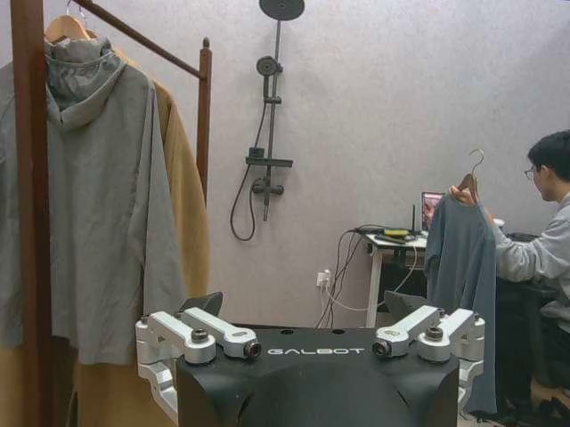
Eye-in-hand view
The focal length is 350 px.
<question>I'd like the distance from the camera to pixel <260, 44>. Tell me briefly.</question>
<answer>Maybe 2.11 m.</answer>
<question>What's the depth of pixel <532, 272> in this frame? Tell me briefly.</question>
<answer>Roughly 1.22 m.</answer>
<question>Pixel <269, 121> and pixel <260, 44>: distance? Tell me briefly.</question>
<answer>Looks like 0.46 m.</answer>
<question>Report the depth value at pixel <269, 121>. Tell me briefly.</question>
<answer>2.16 m or so.</answer>
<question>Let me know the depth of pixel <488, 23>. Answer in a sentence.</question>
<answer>The camera is 2.10 m from pixel <488, 23>.</answer>
